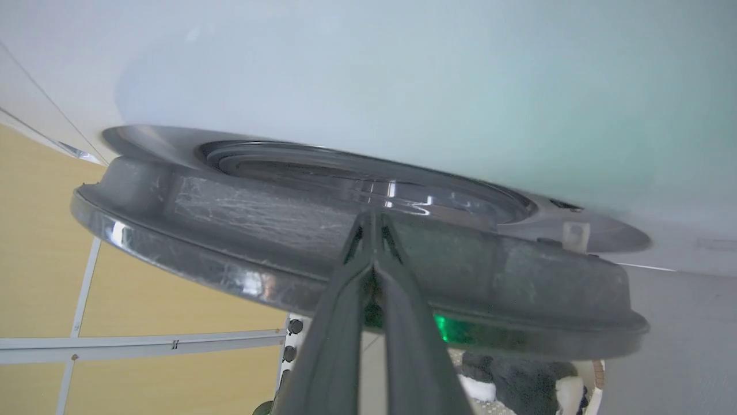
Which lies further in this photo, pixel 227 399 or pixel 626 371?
pixel 227 399

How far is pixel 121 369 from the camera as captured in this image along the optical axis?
2.663ft

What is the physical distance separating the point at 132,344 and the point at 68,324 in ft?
0.58

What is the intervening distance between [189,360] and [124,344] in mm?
197

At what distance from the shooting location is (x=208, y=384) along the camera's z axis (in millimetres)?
954

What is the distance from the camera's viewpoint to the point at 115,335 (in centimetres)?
81.2

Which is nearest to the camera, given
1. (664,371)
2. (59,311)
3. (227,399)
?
(664,371)

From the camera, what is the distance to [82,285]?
770mm

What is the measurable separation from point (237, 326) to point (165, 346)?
224mm

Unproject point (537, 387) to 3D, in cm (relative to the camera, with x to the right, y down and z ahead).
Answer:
(28.2, 30.1, 45.0)

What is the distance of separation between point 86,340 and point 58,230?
1.078ft

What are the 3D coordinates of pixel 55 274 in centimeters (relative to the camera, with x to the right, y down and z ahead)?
(-85.6, 19.4, 73.2)

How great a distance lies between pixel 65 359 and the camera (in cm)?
73.7

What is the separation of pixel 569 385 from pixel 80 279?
1191 millimetres

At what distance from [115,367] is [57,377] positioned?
0.439 feet

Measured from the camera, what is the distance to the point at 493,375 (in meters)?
0.52

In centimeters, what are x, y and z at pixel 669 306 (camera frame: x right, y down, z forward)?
(50.0, 16.9, 43.8)

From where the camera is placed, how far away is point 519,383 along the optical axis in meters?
0.47

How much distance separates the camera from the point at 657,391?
1.394 ft

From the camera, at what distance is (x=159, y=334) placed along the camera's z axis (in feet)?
2.90

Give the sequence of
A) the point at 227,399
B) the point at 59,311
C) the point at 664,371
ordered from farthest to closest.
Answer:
the point at 227,399 > the point at 59,311 > the point at 664,371

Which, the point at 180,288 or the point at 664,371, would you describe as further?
the point at 180,288

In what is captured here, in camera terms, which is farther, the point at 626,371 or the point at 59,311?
the point at 59,311
